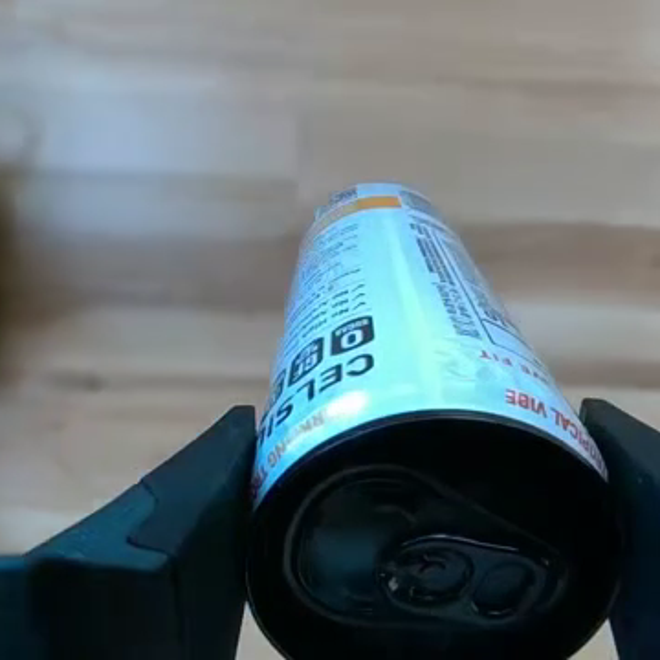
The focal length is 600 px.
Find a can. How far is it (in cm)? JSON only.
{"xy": [435, 530], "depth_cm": 7.7}
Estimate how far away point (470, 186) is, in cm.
30.4
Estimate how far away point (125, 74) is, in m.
0.287
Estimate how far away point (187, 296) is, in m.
0.300
